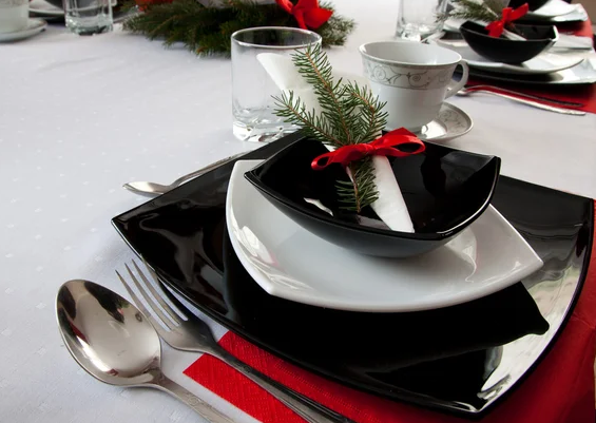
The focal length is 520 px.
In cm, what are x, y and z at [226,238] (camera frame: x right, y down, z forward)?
(-5, 2, 37)

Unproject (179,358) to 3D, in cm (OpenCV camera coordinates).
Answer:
(-7, 8, 30)

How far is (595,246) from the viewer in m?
0.40

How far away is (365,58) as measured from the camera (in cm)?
56

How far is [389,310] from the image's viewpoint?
0.93ft

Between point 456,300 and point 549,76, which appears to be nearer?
point 456,300

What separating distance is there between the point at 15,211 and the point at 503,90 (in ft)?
2.10

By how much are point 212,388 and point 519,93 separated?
646 millimetres

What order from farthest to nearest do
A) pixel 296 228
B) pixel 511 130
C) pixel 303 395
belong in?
pixel 511 130 > pixel 296 228 > pixel 303 395

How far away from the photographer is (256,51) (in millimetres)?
553

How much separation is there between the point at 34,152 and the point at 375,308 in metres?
0.42

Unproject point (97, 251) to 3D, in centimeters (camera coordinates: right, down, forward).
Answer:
(-15, 3, 39)

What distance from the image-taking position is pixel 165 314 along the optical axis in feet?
1.04

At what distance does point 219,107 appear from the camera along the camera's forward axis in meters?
0.68

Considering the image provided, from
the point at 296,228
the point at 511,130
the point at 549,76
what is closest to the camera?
the point at 296,228

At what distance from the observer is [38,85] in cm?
71

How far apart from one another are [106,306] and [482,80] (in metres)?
0.67

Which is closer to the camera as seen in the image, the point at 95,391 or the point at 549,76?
the point at 95,391

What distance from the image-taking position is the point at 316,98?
1.43 ft

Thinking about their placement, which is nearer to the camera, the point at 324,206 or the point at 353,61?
the point at 324,206

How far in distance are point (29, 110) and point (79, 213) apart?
0.88 ft

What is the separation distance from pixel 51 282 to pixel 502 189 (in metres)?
0.36

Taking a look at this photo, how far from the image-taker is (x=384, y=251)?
1.01 feet
